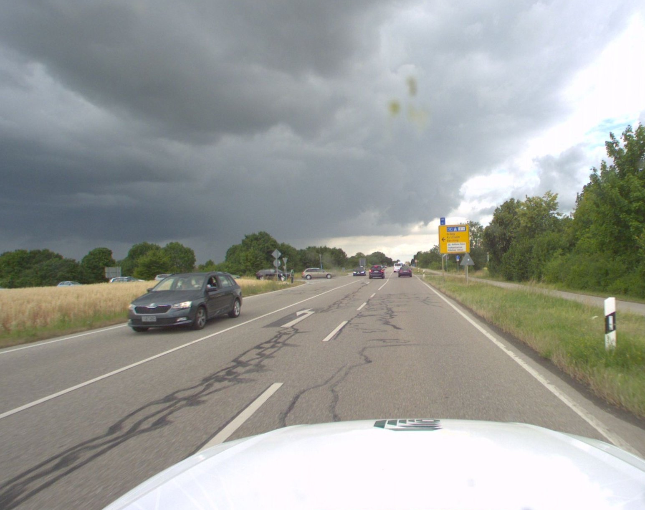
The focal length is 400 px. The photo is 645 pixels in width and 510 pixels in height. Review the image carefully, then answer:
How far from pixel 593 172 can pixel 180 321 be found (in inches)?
777

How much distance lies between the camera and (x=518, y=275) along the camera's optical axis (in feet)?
99.7

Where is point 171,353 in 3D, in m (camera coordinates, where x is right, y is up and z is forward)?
(-2.64, -1.78, 8.00)

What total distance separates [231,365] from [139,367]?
1448mm

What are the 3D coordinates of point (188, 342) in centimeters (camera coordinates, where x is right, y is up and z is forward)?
(-267, -181, 905)

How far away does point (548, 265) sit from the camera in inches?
992

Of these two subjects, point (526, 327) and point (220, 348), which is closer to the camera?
point (526, 327)

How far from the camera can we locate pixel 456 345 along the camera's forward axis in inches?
284

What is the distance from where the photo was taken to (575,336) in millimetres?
5801

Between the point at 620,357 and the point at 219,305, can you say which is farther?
the point at 219,305

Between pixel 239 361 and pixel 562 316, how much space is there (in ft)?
22.3

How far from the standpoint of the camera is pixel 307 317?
41.3 feet

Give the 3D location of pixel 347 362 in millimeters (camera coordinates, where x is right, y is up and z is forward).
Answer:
(440, -1693, 6460)

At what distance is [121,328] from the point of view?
12.4 m

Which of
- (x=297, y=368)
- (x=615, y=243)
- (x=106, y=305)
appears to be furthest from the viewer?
(x=615, y=243)

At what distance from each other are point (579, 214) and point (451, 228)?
9946 mm

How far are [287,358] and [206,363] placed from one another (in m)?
1.24

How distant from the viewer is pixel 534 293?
46.0 feet

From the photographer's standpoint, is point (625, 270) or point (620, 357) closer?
point (620, 357)

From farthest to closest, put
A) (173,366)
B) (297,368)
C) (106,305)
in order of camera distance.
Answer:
(106,305) > (173,366) > (297,368)

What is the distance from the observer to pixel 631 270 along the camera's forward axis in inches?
656

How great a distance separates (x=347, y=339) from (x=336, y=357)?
1.65 m

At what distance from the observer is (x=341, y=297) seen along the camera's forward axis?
20530mm
